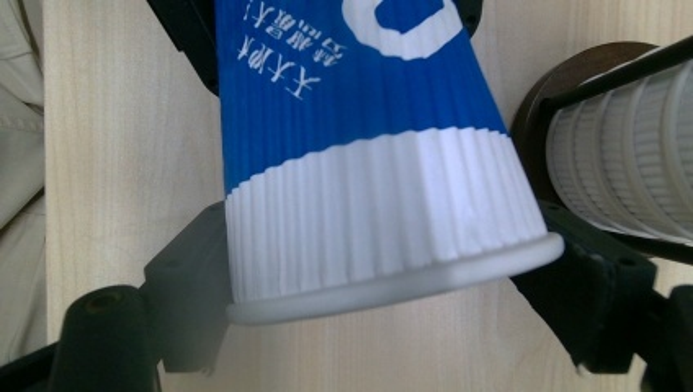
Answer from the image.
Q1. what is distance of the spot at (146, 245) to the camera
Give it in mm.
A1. 179mm

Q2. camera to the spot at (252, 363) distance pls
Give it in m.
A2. 0.183m

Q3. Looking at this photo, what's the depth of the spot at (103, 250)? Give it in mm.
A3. 178mm

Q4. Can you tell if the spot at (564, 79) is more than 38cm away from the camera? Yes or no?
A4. no

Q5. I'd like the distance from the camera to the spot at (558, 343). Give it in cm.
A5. 18.7cm

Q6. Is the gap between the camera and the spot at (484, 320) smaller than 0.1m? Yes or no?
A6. no

